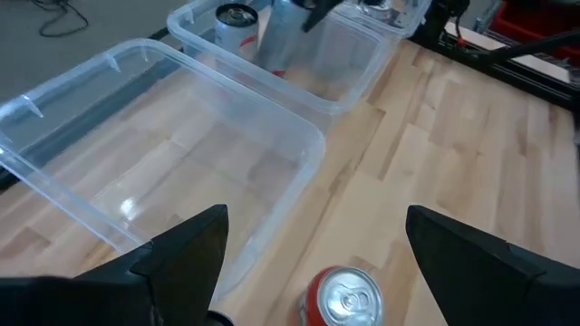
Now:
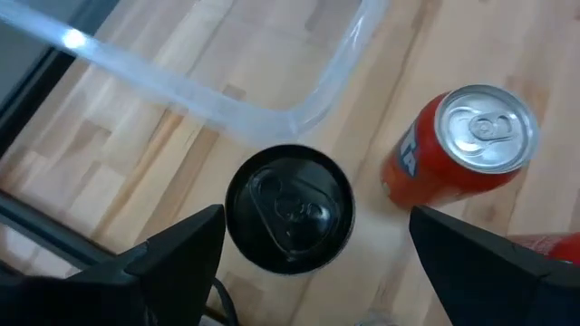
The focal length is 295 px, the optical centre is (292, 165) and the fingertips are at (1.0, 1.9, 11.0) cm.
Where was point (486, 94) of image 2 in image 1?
[357, 274]
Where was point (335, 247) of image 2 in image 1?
out of view
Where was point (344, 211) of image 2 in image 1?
out of view
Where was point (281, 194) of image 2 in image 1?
out of view
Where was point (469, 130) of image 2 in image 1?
[340, 301]
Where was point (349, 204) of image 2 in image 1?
out of view
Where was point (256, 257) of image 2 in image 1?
out of view
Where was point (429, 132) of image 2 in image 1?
[313, 298]
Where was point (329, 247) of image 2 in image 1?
out of view
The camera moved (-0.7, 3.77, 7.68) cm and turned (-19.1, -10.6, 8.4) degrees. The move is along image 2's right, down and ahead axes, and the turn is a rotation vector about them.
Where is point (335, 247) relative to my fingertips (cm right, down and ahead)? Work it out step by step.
In image 1: out of view, so can't triangulate
Depth: about 11.7 cm
Right of the camera = (x - centre x) * depth / focal length = (335 - 292) * 11.7 / 295 = 1.7 cm
Down from the camera = (y - centre y) * depth / focal length = (247 - 165) * 11.7 / 295 = 3.3 cm
Offset = (right, down, depth) - fingertips = (1.7, 3.3, 11.7) - (1.0, 1.9, 11.0) = (0.7, 1.4, 0.7) cm
Between the fingers? maybe
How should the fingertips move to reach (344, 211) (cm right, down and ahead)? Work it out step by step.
In image 1: out of view, so can't triangulate
Depth: about 12.0 cm
Right of the camera = (x - centre x) * depth / focal length = (344 - 292) * 12.0 / 295 = 2.1 cm
Down from the camera = (y - centre y) * depth / focal length = (211 - 165) * 12.0 / 295 = 1.9 cm
Offset = (right, down, depth) - fingertips = (2.1, 1.9, 12.0) - (1.0, 1.9, 11.0) = (1.1, 0.0, 1.0) cm
Between the fingers? maybe
